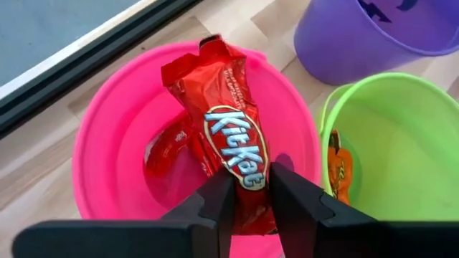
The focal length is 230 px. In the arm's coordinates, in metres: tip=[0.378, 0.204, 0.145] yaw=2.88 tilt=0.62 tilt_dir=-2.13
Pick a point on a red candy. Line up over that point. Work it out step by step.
Red candy: at (224, 140)
Spot straight below the gripper: (253, 171)
Error right in the image: about -0.016 m
Error up in the image: about 0.011 m
Image right, in the arm's axes = (cos(yaw), sin(yaw)) = (cos(2.88), sin(2.88)) = (-0.966, 0.259)
Image up, in the arm's axes = (-sin(yaw), cos(yaw)) = (-0.259, -0.966)
Move = error right * image right + error up * image up = -0.016 * (-0.966, 0.259) + 0.011 * (-0.259, -0.966) = (0.013, -0.015) m
New position = tip + move = (0.378, 0.204) + (0.013, -0.015) = (0.391, 0.189) m
Distance to move = sqrt(0.013^2 + (-0.015)^2) = 0.01985 m
Lined up already (within 0.02 m)? 0.01985 < 0.02, so yes
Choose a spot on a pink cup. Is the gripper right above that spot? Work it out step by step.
Pink cup: at (115, 136)
Spot straight below the gripper: (253, 171)
Error right in the image: about -0.079 m
Error up in the image: about 0.027 m
Image right, in the arm's axes = (cos(yaw), sin(yaw)) = (cos(2.88), sin(2.88)) = (-0.966, 0.259)
Image up, in the arm's axes = (-sin(yaw), cos(yaw)) = (-0.259, -0.966)
Move = error right * image right + error up * image up = -0.079 * (-0.966, 0.259) + 0.027 * (-0.259, -0.966) = (0.069, -0.047) m
New position = tip + move = (0.378, 0.204) + (0.069, -0.047) = (0.447, 0.157) m
Distance to move = sqrt(0.069^2 + (-0.047)^2) = 0.083 m
Lined up (within 0.02 m)? 0.083 >= 0.02, so no
